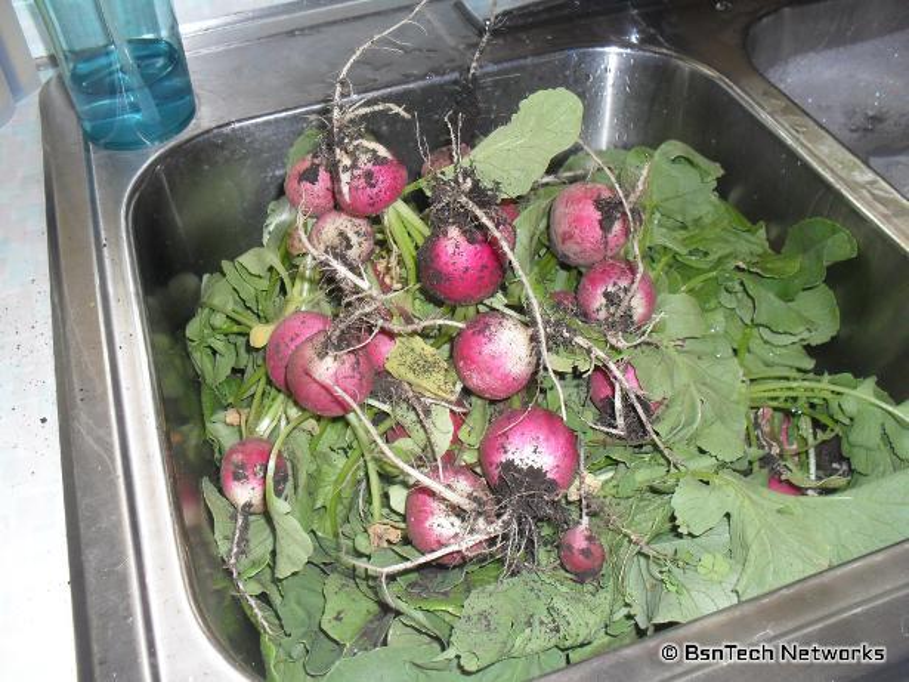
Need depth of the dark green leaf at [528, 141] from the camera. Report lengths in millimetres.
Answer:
502mm.
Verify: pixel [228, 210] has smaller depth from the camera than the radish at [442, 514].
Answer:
No.
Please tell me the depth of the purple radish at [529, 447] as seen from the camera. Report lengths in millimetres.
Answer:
463mm.
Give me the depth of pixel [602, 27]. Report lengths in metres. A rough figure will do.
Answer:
0.66m.
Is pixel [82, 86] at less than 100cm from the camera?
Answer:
Yes.
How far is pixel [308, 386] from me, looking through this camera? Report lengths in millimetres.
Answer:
475mm.
